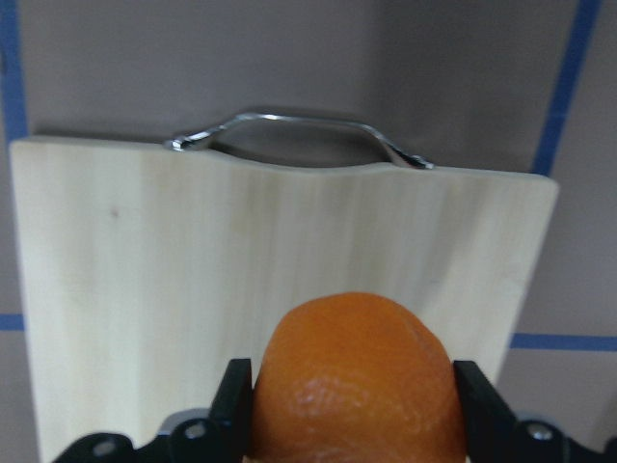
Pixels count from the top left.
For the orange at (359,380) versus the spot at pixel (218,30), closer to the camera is the orange at (359,380).
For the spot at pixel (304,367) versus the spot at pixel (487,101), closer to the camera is the spot at pixel (304,367).
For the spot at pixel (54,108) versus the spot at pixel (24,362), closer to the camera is the spot at pixel (54,108).
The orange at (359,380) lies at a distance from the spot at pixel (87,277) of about 6 inches.
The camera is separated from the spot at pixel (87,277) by 8 inches.
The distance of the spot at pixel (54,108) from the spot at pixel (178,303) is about 4 inches.
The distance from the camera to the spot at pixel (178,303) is 9 inches.
